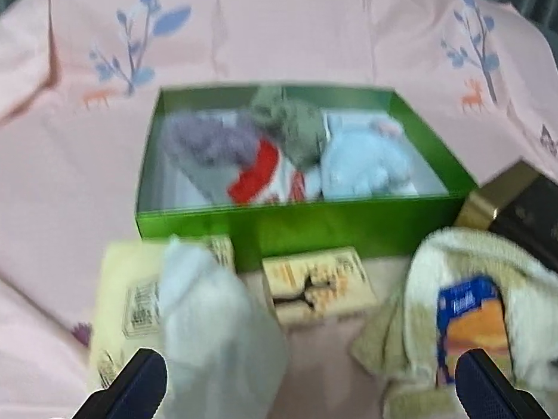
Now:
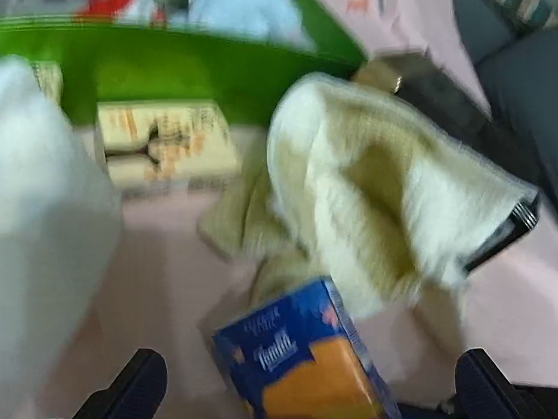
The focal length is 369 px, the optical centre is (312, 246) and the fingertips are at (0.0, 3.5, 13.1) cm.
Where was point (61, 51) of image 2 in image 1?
[227, 224]
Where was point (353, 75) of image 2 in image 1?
[461, 208]
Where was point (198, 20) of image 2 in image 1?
[329, 176]
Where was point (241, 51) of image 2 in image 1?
[369, 207]
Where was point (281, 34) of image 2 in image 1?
[399, 177]
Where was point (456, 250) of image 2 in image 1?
[547, 357]
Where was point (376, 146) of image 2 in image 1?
[481, 279]
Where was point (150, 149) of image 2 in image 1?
[306, 295]
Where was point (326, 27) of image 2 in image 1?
[437, 155]
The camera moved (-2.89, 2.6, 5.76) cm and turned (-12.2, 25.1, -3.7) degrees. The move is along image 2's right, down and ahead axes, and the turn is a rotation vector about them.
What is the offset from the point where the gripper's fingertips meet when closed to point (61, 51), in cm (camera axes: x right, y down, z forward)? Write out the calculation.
Same point in image 1: (227, 224)
Lens distortion: too large to triangulate
Estimated depth: about 12.4 cm
Right of the camera: about -11.7 cm
Down from the camera: about -9.1 cm
From the fingertips = (right, down, depth) - fingertips = (-11.7, -9.1, 12.4) - (0.0, 3.5, 13.1) = (-11.7, -12.6, -0.7) cm
Between the fingers? no
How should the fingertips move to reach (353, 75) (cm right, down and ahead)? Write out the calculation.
Same point in image 1: (461, 208)
Lens distortion: too large to triangulate
Estimated depth: about 23.1 cm
Right of the camera: about 2.7 cm
Down from the camera: about -11.7 cm
From the fingertips = (right, down, depth) - fingertips = (2.7, -11.7, 23.1) - (0.0, 3.5, 13.1) = (2.7, -15.2, 10.0) cm
Between the fingers? no
